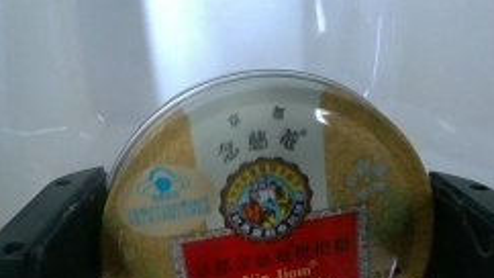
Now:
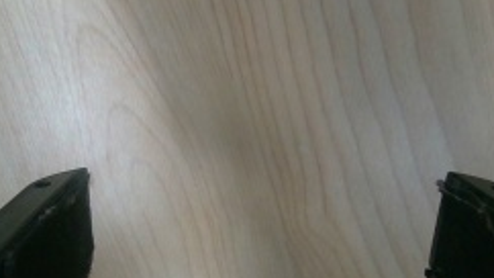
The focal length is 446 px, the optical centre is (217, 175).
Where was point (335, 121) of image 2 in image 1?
hidden
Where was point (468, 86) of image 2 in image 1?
hidden
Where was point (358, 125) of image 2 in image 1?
out of view
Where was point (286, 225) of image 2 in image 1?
out of view
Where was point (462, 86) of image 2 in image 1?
hidden
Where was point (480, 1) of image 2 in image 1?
hidden
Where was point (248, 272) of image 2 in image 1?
out of view
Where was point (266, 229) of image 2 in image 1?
out of view
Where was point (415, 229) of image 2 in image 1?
out of view
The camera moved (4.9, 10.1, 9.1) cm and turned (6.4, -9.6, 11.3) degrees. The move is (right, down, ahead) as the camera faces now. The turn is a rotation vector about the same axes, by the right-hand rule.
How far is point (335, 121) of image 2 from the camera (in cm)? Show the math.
In image 1: hidden, so can't triangulate
Depth by eye ~ 16.7 cm
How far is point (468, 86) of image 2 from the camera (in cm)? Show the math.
In image 1: hidden, so can't triangulate
Depth by eye ~ 16.6 cm
